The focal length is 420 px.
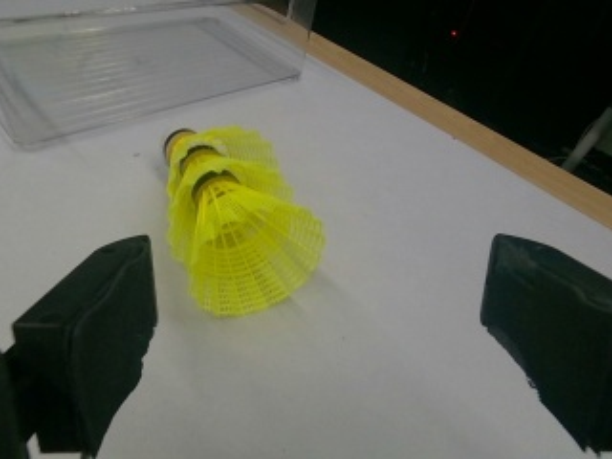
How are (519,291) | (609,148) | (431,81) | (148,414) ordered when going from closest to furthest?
(519,291), (148,414), (609,148), (431,81)

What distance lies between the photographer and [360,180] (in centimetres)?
30.2

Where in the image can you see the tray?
(115, 65)

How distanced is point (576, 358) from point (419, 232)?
205 mm

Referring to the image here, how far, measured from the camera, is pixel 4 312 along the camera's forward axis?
17.7 cm

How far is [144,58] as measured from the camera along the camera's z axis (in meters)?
0.359

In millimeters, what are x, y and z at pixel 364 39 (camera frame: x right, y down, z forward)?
(201, -662, 1453)

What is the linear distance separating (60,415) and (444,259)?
0.236m

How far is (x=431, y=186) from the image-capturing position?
31.5 centimetres

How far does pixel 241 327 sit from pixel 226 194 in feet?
0.212

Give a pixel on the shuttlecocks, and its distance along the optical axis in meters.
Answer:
[241, 230], 0.216 meters

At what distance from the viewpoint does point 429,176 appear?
0.323 meters

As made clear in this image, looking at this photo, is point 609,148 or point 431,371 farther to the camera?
point 609,148

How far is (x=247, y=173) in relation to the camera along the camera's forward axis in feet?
0.677

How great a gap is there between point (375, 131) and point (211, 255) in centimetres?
20.9

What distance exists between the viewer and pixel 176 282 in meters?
0.208

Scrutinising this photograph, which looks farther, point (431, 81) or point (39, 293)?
point (431, 81)

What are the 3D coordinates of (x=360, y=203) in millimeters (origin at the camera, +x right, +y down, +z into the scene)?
(36, -17, 284)

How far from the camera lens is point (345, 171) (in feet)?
1.004
